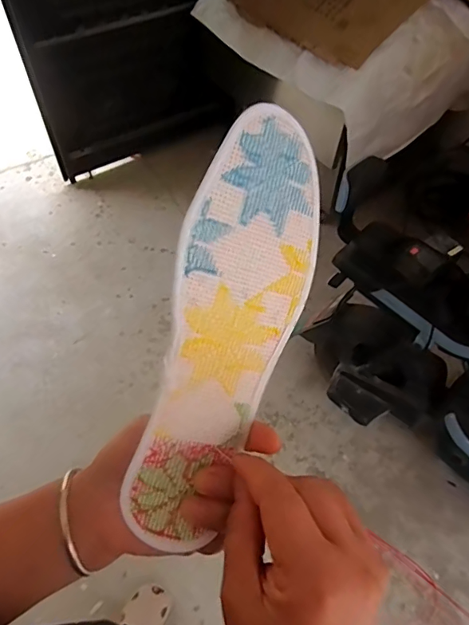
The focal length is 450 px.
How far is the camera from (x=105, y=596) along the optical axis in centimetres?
119.6

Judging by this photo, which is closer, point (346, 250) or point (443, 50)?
point (346, 250)

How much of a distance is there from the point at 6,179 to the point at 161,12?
998 millimetres

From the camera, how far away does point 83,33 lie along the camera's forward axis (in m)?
1.76

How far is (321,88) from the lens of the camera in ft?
4.87

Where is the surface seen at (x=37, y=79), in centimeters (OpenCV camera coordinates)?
(-76.6, -90.8, 175.2)

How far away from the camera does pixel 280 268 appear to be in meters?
0.26

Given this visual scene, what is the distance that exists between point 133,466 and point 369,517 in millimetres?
1294

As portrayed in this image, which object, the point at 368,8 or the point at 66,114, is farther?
the point at 66,114

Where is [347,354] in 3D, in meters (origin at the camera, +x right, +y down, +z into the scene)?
(0.337, 0.125, 1.345)

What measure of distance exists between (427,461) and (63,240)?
161.4cm

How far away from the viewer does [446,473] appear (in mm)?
1441

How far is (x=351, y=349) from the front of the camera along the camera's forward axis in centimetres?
133.4

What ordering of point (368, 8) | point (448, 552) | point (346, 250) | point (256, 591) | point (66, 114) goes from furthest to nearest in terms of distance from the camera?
point (66, 114) → point (368, 8) → point (448, 552) → point (346, 250) → point (256, 591)

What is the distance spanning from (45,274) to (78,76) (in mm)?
822

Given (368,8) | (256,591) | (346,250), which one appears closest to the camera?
(256,591)

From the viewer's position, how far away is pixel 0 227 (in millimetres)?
1898

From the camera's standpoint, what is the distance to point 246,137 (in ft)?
0.77

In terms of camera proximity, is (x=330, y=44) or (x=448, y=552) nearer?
(x=448, y=552)

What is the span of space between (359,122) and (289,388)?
0.93 meters

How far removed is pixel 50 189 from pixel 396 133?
4.848ft

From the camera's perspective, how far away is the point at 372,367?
1.29m

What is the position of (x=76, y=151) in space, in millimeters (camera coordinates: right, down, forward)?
(-699, -717, 1998)
